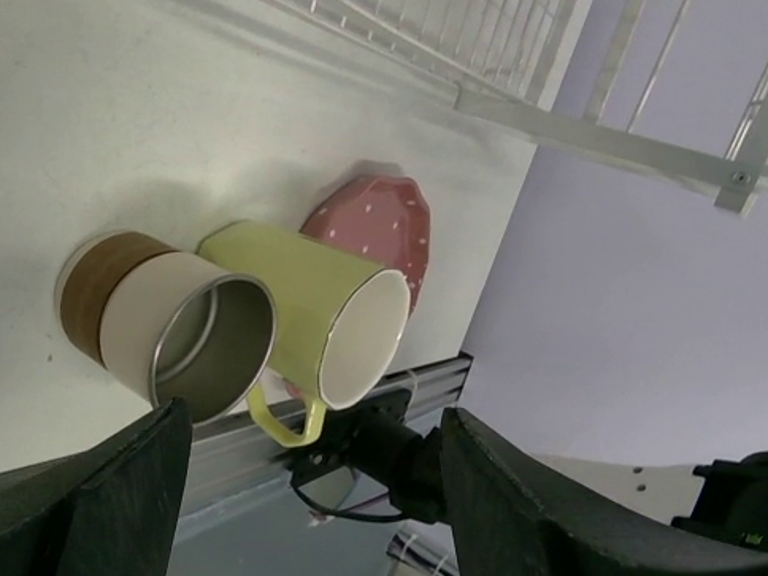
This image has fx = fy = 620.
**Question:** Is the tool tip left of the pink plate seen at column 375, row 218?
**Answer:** yes

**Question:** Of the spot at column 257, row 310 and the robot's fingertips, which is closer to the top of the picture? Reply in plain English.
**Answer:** The spot at column 257, row 310 is closer to the top edge than the robot's fingertips.

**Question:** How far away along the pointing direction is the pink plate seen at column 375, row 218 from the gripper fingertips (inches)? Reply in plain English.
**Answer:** Depth-wise, along the approach, the pink plate seen at column 375, row 218 lies in front of the fingers by 12.2 inches.

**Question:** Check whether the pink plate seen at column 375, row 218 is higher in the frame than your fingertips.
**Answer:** Yes.

